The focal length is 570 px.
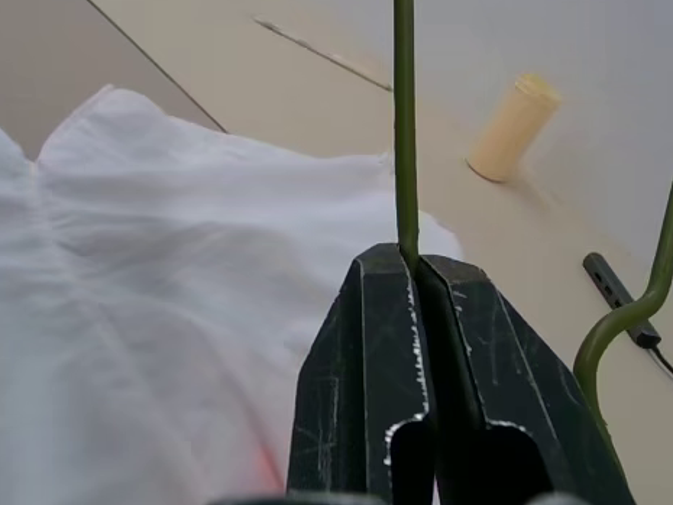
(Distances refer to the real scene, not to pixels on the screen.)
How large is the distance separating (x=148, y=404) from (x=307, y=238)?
150mm

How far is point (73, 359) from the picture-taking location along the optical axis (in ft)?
0.76

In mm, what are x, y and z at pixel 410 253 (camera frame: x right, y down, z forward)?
(11, 0, 88)

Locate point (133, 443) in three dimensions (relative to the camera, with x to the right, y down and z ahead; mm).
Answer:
(-74, 70, 218)

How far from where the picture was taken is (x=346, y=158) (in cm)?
45.7

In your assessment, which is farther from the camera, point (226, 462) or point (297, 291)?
point (297, 291)

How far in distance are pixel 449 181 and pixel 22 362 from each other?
44.3 centimetres

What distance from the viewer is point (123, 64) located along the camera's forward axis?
0.49 metres

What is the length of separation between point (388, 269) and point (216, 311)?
21.6cm

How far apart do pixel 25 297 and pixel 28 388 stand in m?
0.04

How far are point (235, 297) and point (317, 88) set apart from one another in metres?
0.38

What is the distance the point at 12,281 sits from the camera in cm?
24.7

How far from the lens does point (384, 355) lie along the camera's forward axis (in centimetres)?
6.4

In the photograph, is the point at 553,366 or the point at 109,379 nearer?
the point at 553,366

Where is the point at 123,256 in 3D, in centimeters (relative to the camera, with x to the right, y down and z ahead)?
(-10.1, 0.2, 28.0)

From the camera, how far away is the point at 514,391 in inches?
2.40

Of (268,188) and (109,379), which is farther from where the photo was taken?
(268,188)

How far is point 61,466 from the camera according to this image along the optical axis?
0.665ft

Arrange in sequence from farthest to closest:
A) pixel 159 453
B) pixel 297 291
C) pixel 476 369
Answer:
pixel 297 291
pixel 159 453
pixel 476 369

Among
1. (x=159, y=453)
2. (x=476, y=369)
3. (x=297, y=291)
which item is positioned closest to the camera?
(x=476, y=369)

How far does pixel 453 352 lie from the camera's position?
0.07 meters

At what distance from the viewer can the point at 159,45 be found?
54.6 cm
